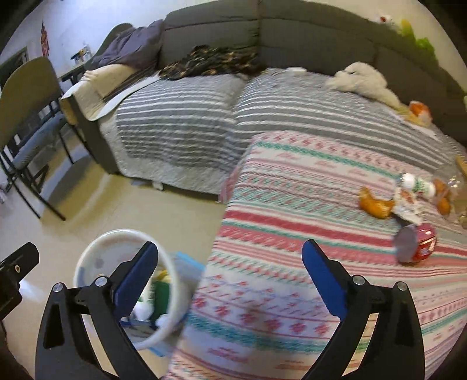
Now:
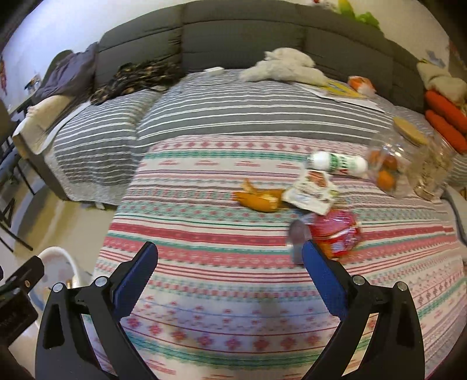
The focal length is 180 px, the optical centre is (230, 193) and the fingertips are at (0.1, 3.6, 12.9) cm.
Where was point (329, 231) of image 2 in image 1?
[422, 239]
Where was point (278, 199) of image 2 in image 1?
[390, 208]
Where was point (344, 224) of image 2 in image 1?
[430, 235]
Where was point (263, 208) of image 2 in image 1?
[377, 215]
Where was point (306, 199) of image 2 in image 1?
[406, 212]
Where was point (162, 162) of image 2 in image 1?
[281, 154]
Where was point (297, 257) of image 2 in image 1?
[401, 256]
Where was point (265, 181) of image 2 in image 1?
[373, 191]
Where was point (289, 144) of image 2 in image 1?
[383, 161]
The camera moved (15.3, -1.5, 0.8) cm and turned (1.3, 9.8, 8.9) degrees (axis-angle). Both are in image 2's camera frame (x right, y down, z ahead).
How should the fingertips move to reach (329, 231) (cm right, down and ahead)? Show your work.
Same point in image 1: (422, 239)
Lens distortion: too large to triangulate
Depth by eye ≈ 18.1 cm
Right of the camera ≈ 11.5 cm
Down from the camera ≈ 4.4 cm
Offset = (right, down, depth) − fingertips = (11.5, 4.4, 18.1) − (0.1, 3.6, 12.9) = (11.4, 0.8, 5.2) cm
Would closing now pinch that exact spot? no
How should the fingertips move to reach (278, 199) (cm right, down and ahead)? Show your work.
Same point in image 1: (390, 208)
Lens distortion: too large to triangulate
Depth by eye ≈ 23.7 cm
Right of the camera ≈ 6.6 cm
Down from the camera ≈ 0.8 cm
Offset = (right, down, depth) − fingertips = (6.6, 0.8, 23.7) − (0.1, 3.6, 12.9) = (6.5, -2.8, 10.8) cm
Would closing now pinch that exact spot? no
